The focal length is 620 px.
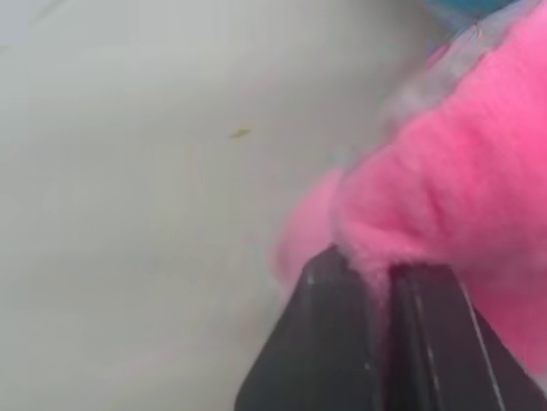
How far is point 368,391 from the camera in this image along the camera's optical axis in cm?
6.1

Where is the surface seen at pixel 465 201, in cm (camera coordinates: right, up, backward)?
(2.4, 0.0, -7.6)

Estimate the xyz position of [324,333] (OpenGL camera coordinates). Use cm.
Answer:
(0.6, -1.4, -6.8)

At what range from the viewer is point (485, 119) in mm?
78

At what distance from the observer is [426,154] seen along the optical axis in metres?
0.08

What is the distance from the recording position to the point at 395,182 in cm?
7.8

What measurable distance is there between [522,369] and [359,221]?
0.03 meters

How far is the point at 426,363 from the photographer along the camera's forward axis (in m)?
0.06

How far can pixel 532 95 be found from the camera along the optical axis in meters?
0.08

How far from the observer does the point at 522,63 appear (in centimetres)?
8.1

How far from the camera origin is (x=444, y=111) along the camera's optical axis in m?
0.08

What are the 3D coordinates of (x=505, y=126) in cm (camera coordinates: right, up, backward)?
(3.0, 1.0, -7.7)

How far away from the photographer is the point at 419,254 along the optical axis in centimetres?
7.7
